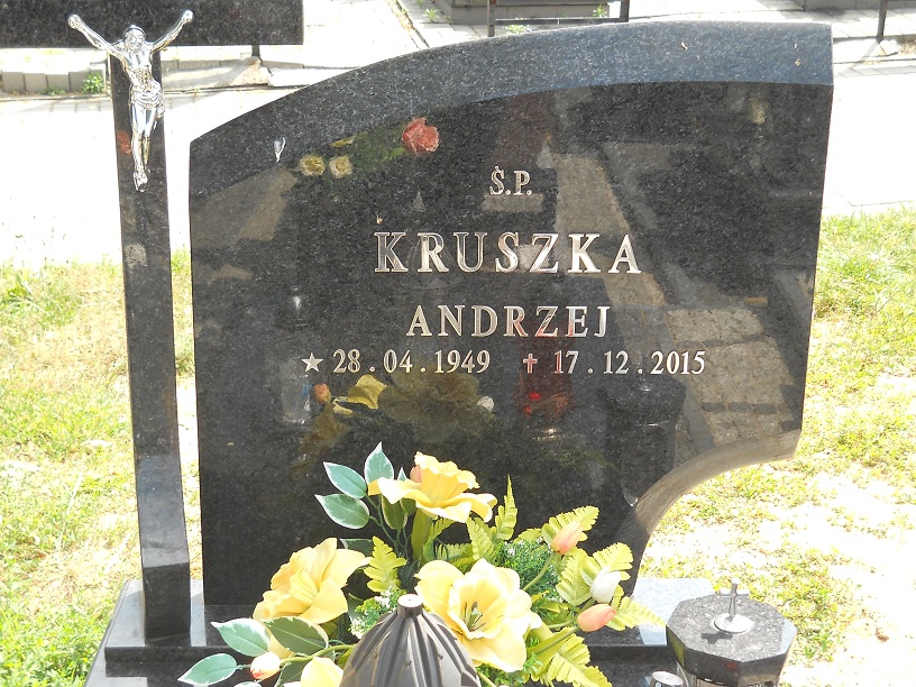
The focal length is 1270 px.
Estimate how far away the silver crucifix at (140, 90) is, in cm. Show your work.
Edges: (136, 25), (136, 189)
True size ≈ 21.8 cm
Apparent size = 189 - 25 = 164 px
Depth = focal length * true size / apparent size = 1270 * 21.8 / 164 = 168.8 cm
